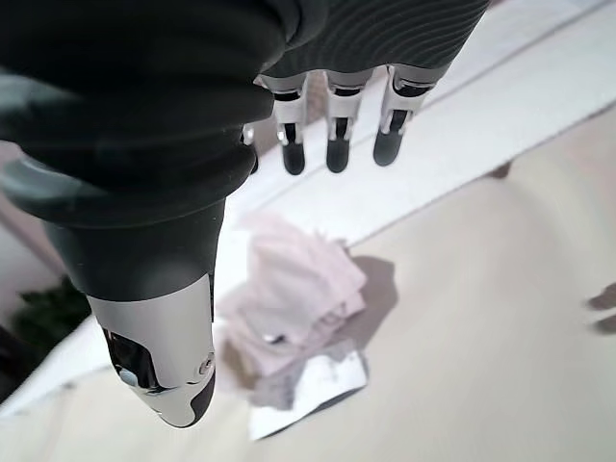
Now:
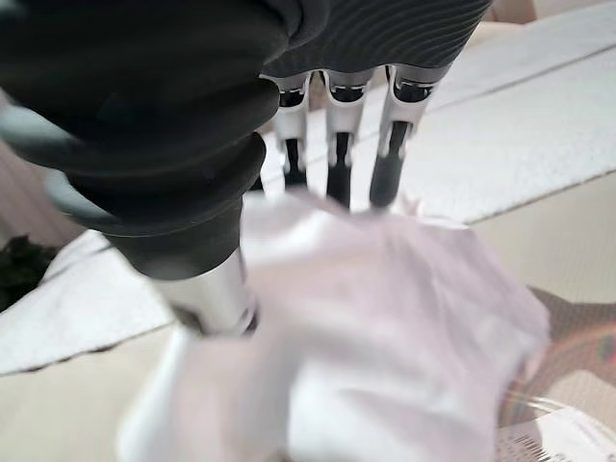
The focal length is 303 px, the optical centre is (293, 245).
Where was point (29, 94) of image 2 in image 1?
on the gripper
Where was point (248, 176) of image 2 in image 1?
on the gripper
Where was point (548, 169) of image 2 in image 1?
[415, 198]
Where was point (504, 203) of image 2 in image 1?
[382, 226]
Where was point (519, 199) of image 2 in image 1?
[390, 223]
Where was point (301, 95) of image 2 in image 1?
on the gripper
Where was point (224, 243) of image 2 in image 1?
on the gripper
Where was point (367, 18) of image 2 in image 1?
on the gripper
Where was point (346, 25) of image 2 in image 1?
on the gripper
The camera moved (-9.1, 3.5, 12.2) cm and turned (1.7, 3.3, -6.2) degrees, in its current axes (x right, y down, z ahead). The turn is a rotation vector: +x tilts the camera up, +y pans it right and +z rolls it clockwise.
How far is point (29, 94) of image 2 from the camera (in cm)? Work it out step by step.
Same point in image 1: it moves with the camera, so can't triangulate
Depth by eye ≈ 4.3 cm
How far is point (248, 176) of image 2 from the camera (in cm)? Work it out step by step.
Same point in image 1: it moves with the camera, so can't triangulate
Depth by eye ≈ 6.8 cm
